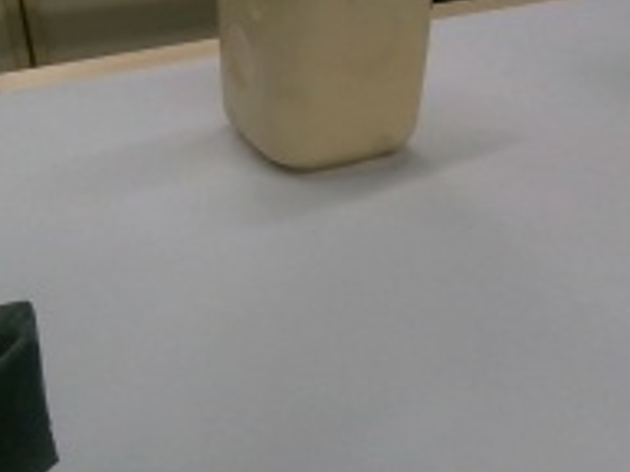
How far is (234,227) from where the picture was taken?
29.5 cm

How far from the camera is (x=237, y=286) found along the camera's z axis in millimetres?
261

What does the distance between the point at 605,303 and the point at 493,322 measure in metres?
0.046

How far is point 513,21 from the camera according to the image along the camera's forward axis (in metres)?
0.577

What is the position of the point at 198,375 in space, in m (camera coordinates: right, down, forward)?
(-0.036, 0.044, 0.219)

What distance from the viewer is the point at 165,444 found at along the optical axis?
196mm

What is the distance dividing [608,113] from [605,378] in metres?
0.238

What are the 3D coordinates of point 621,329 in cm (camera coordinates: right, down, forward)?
(10.7, 3.3, 24.7)

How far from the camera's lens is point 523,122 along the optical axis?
402 mm

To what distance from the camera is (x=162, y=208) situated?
1.007ft

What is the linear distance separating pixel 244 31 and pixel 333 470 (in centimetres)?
20.5

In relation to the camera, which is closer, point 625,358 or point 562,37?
point 625,358

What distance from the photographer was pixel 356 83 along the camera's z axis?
32.0 cm

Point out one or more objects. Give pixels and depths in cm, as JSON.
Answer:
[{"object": "cup", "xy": [329, 27], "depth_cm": 30.0}]

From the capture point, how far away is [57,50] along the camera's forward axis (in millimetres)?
1498

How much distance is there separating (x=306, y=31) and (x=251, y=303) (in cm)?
11.9

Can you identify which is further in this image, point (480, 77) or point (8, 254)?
point (480, 77)
